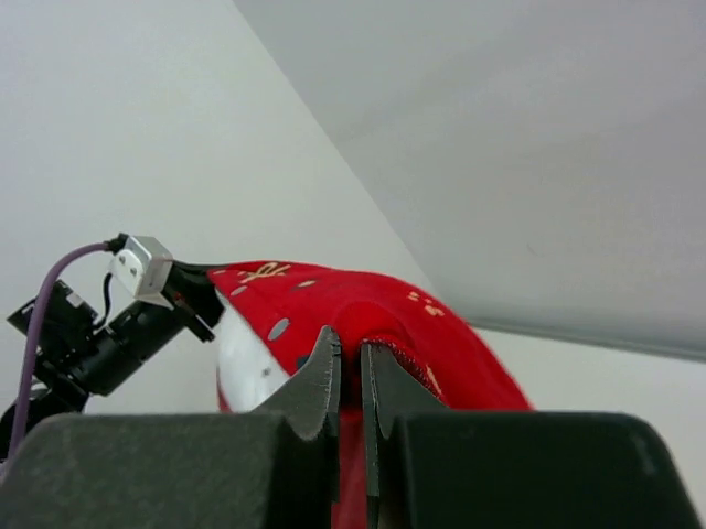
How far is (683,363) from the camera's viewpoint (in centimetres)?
71.8

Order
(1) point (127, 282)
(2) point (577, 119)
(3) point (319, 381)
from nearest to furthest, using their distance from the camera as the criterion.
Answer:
1. (3) point (319, 381)
2. (1) point (127, 282)
3. (2) point (577, 119)

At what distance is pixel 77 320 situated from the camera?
41.4 centimetres

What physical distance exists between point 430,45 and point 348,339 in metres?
0.674

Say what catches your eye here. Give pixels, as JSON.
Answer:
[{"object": "pillow", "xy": [248, 369]}]

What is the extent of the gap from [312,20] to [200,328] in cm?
63.2

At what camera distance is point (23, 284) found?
748 mm

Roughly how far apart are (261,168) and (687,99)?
756 mm

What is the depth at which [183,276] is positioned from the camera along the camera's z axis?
45.6 centimetres

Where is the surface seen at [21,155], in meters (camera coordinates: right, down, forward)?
(-0.579, -0.192, 0.737)

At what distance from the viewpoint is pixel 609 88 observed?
551 mm

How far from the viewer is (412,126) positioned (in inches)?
32.73

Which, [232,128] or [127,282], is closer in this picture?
[127,282]

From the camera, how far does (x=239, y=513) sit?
0.098 feet

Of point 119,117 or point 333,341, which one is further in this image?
point 119,117

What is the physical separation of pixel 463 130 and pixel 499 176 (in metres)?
0.105

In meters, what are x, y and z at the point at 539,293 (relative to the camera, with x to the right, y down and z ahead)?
(0.390, 0.056, 0.927)

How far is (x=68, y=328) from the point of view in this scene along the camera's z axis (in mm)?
409
